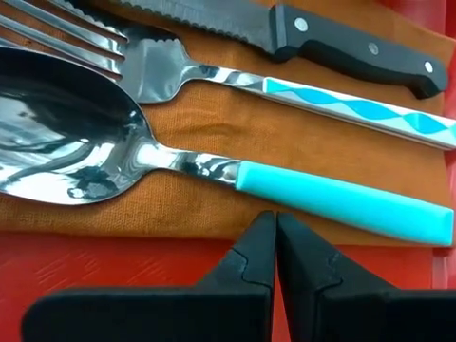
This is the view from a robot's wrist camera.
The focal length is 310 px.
Operator: Is the fork inside 13 cm of the manipulator's finger tips? Write 1 for yes and 0 for no.
Robot: 1
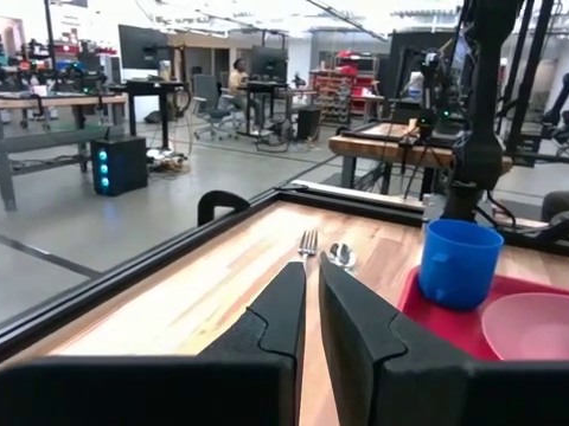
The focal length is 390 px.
Operator: Is the blue cup near column 451, row 284 inside 62 cm of the manipulator's finger tips? Write 1 for yes and 0 for no.
Robot: 1
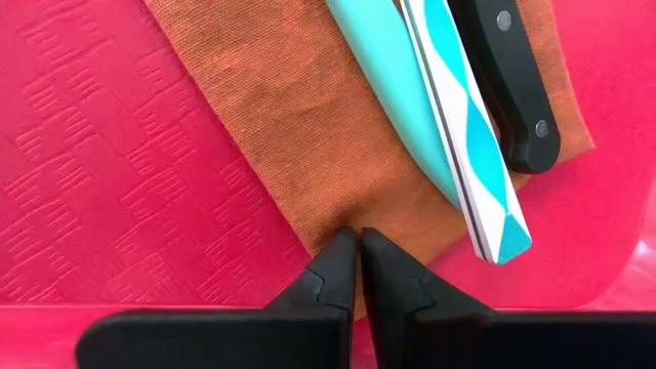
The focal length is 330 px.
Operator: Is the brown napkin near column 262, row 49 inside 10 cm of the manipulator's finger tips? Write 1 for yes and 0 for no.
Robot: 1
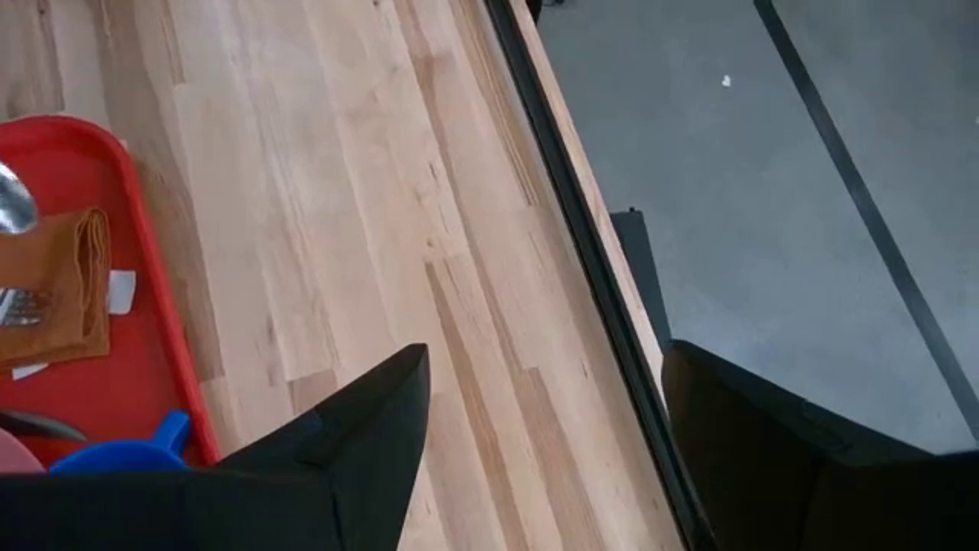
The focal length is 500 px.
Operator: Is the tray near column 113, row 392 inside 80 cm of the manipulator's finger tips? Write 1 for yes and 0 for no.
Robot: 1
